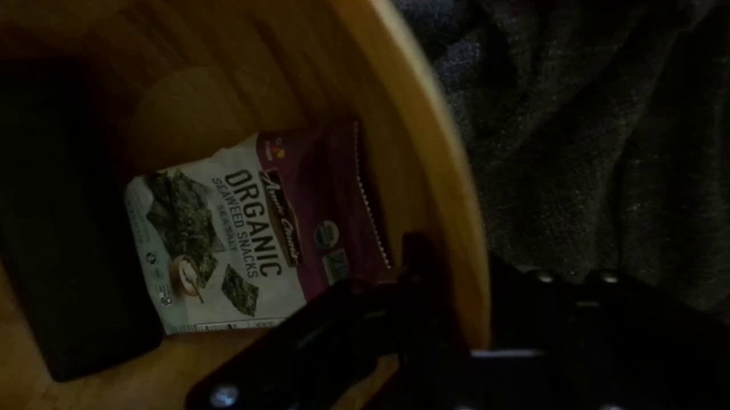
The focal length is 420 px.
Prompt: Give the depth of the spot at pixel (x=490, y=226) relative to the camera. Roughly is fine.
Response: 27 cm

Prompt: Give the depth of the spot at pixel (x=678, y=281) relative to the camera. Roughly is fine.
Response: 30 cm

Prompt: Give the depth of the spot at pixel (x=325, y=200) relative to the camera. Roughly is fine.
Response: 18 cm

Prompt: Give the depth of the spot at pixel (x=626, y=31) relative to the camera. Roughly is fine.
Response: 24 cm

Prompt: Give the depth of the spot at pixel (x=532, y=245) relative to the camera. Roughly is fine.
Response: 27 cm

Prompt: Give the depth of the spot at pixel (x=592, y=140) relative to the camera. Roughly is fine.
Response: 26 cm

